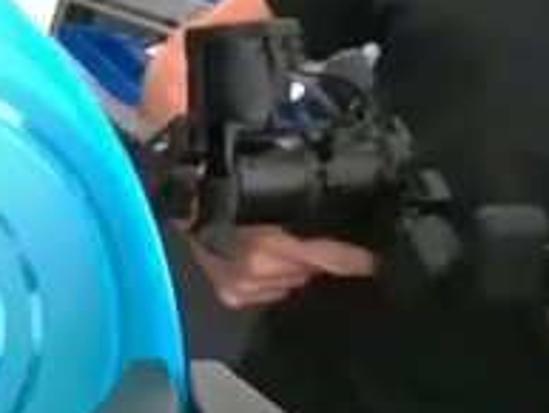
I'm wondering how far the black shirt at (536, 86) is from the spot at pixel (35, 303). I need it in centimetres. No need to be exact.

Roughly 61 centimetres.

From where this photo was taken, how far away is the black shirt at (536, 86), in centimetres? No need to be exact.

It's 70 centimetres away.

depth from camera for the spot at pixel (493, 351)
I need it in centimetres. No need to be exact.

I'd say 71 centimetres.

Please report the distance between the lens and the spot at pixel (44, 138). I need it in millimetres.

About 134 millimetres from the camera.

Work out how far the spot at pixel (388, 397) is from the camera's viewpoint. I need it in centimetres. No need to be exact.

It's about 74 centimetres away.

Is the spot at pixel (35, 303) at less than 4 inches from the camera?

no

